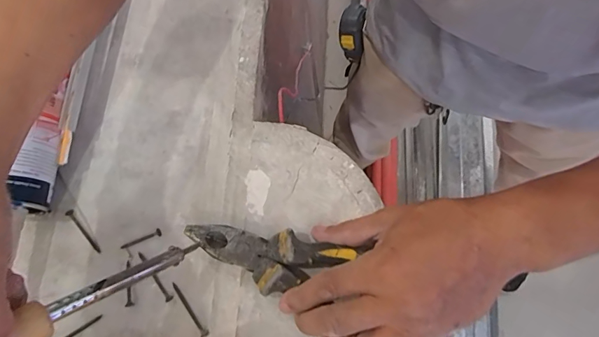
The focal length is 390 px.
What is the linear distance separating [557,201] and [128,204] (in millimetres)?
314

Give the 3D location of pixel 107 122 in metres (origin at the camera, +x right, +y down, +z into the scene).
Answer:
(-0.181, -0.043, 0.362)

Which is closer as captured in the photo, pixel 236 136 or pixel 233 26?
pixel 236 136

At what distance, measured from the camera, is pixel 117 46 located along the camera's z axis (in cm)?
38.5

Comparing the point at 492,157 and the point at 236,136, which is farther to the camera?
the point at 492,157

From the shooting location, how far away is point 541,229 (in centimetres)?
23.0

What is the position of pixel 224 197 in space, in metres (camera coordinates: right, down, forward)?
(-0.063, 0.024, 0.329)

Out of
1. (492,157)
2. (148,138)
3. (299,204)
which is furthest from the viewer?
(492,157)

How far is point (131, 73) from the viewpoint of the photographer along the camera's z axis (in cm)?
37.5

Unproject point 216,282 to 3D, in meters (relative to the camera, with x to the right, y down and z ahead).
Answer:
(-0.066, 0.090, 0.307)

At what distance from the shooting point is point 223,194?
329mm

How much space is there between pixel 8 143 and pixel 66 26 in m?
0.085

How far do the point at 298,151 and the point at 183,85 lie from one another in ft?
0.426

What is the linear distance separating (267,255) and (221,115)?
0.450 feet

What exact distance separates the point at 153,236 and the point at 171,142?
0.085m

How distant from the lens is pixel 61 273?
323mm

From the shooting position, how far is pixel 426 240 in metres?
0.236

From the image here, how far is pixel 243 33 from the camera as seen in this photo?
0.376 m

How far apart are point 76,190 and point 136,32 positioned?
16.7 centimetres

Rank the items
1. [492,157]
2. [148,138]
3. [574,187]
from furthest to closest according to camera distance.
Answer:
[492,157] → [148,138] → [574,187]

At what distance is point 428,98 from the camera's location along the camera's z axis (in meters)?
0.522

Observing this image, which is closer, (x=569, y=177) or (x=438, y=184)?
(x=569, y=177)

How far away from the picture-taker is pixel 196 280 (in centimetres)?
31.0
